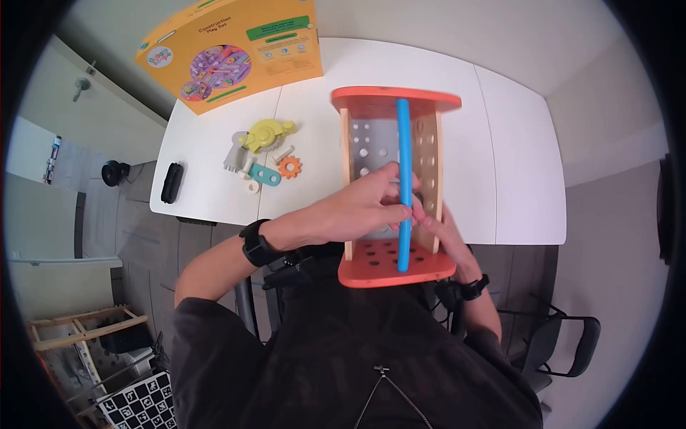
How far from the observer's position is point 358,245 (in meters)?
0.385

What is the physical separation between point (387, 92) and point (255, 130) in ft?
1.190

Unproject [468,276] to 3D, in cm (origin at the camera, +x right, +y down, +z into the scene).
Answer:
(23.4, 12.2, 33.6)

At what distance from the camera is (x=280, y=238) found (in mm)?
226

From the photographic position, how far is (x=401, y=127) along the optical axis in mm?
246

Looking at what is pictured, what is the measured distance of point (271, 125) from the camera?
46.8 centimetres

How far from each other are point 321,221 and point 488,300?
362mm

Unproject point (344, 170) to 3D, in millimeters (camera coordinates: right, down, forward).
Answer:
(7, -54, 303)

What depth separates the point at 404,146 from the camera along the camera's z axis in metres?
0.250

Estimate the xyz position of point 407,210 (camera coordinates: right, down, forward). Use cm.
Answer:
(8.1, 0.1, 25.4)

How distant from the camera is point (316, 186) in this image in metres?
0.497

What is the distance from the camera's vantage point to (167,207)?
49.9 cm

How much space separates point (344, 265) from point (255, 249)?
0.460ft

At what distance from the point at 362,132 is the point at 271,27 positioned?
300mm

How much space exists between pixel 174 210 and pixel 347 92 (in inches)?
22.30

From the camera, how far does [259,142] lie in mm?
474

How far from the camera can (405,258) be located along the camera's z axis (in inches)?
11.07

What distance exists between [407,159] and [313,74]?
43.0 cm

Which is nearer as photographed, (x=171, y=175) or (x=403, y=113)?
(x=403, y=113)
